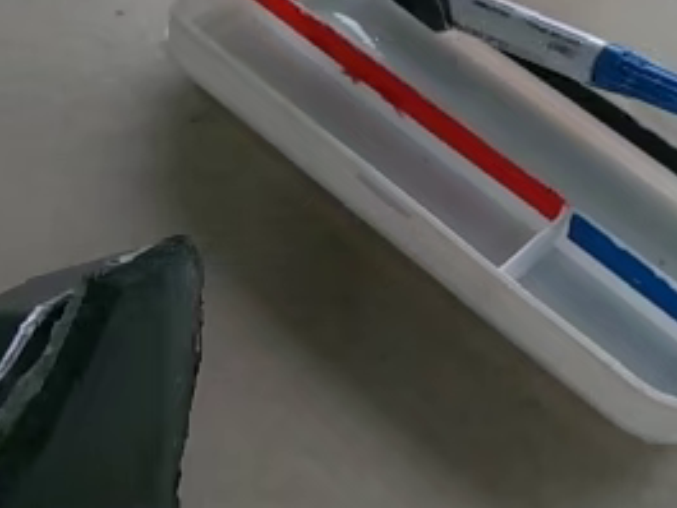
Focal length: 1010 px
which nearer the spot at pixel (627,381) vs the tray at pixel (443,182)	the spot at pixel (627,381)
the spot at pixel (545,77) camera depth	31.6cm
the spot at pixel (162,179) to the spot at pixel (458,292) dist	8.9cm
